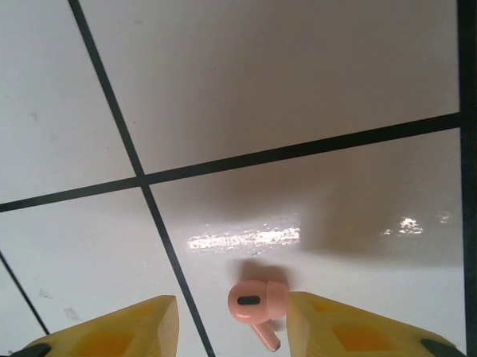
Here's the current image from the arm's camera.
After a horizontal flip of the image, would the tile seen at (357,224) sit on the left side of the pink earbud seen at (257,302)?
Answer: yes
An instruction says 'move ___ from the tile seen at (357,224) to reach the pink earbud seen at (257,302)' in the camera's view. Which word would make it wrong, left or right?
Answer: right
